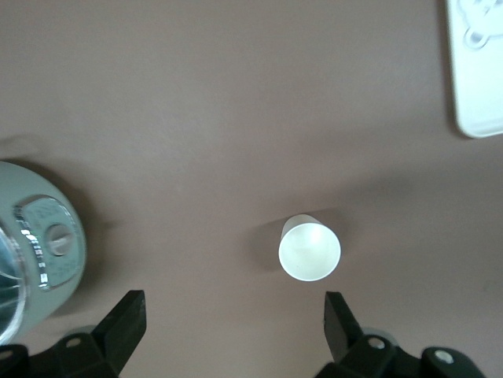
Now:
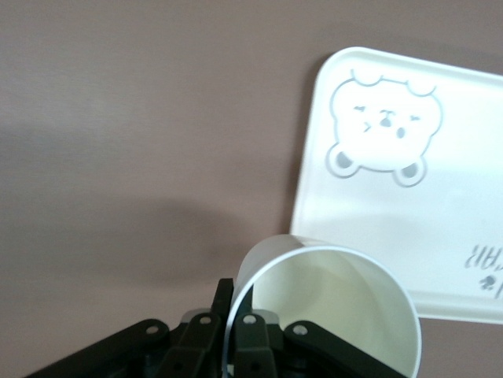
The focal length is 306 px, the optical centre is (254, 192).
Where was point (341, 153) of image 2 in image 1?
[473, 33]
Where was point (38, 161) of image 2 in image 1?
[300, 102]
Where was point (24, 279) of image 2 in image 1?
[308, 171]
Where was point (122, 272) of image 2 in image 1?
[358, 152]
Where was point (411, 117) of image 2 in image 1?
out of view
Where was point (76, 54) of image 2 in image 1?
[305, 36]
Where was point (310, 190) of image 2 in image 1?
[458, 64]
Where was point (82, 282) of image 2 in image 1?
[338, 164]
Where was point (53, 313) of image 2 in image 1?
[327, 187]
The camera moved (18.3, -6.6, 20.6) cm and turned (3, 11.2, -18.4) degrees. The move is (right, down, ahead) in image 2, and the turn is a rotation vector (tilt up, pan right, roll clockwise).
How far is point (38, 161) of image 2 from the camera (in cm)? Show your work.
Same point in image 1: (300, 102)
Lens distortion: small
Without the rotation = (300, 102) rotated by (-3, -11.2, 18.4) degrees = (263, 129)
Parallax in x = 263 - 38 = 225 px
Pixels from centre = 263 - 254 = 9 px
Depth = (focal length * move right - pixels from centre * move ahead) / parallax = (306 * 18.3 - 9 * 20.6) / 225 = (5599.8 - 185.4) / 225 = 5414.4 / 225 = 24.1 cm
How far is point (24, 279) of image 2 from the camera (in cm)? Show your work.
Same point in image 1: (308, 171)
Lens distortion: small
Without the rotation = (308, 171) rotated by (-3, -11.2, 18.4) degrees = (250, 195)
Parallax in x = 250 - 24 = 226 px
Pixels from centre = 250 - 254 = -4 px
Depth = (focal length * move right - pixels from centre * move ahead) / parallax = (306 * 18.3 - (-4) * 20.6) / 226 = (5599.8 - (-82.4)) / 226 = 5682.2 / 226 = 25.1 cm
